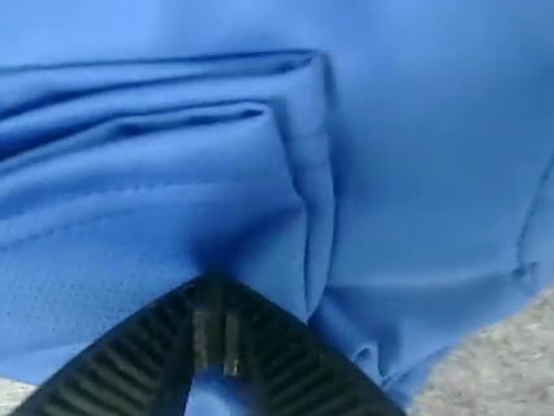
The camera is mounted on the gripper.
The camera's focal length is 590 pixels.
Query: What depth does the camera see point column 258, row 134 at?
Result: Close to 11.3 cm.
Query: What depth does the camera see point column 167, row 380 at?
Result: Close to 9.8 cm.
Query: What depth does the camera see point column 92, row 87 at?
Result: Close to 11.3 cm.
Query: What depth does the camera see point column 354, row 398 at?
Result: Close to 9.4 cm.
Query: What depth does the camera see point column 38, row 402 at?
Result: Close to 8.9 cm.
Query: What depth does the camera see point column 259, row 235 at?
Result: Close to 12.6 cm.
